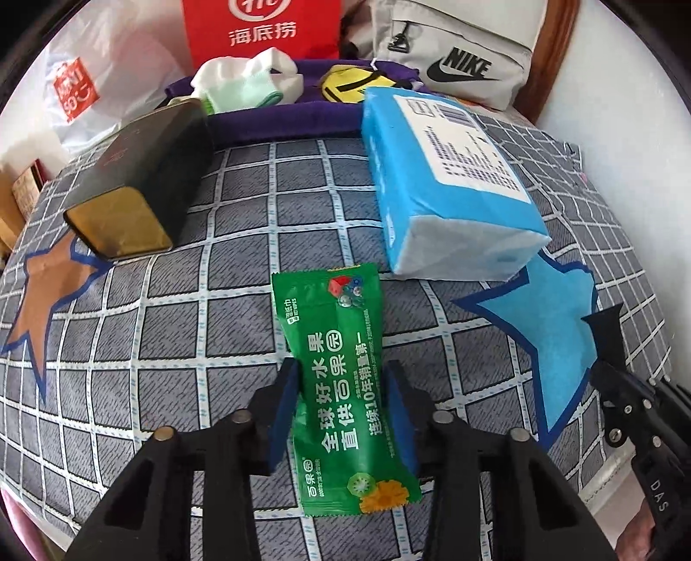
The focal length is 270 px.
Camera-to-point at (245, 247) range?
1) 4.1 centimeters
2) 7.9 centimeters
3) 15.1 centimeters
3) 15.1 centimeters
the point at (336, 118) or the point at (476, 180) nearer to camera
1) the point at (476, 180)
2) the point at (336, 118)
1) the point at (476, 180)
Camera distance of the blue tissue pack @ (444, 181)?
1) 1.9 centimeters
2) 6.0 centimeters
3) 10.8 centimeters
4) 3.4 centimeters
3) 10.8 centimeters
Distance between the point at (478, 382) and the blue tissue pack @ (444, 181) please
1) 75.0 centimeters
2) 38.7 centimeters
3) 20.0 centimeters
4) 10.3 centimeters
4) 10.3 centimeters
Need the farther of the point at (503, 311) and the point at (364, 460) from the camera.
1) the point at (503, 311)
2) the point at (364, 460)
1) the point at (503, 311)
What's the distance to the point at (390, 439) from the camera position?
1) 10.5 centimeters
2) 5.5 centimeters
3) 2.9 centimeters
4) 1.5 centimeters
1) 10.5 centimeters
